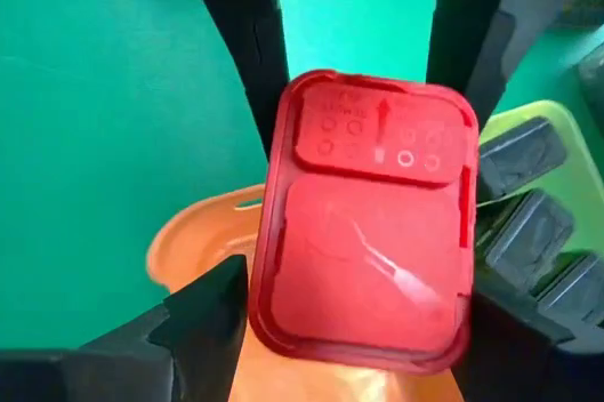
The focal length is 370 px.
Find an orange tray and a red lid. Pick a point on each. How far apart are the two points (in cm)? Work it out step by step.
Orange tray: pixel (281, 383), depth ≈ 24.7 cm
Red lid: pixel (362, 273), depth ≈ 7.9 cm
Difference in the image plane ≈ 10.7 cm
Depth difference = 24.7 - 7.9 = 16.8 cm
Total distance = √(difference in the image plane² + depth difference²) = √(10.7² + 16.8²) = 19.9 cm
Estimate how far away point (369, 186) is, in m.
0.081
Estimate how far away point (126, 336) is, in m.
0.062
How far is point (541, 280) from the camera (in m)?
0.194
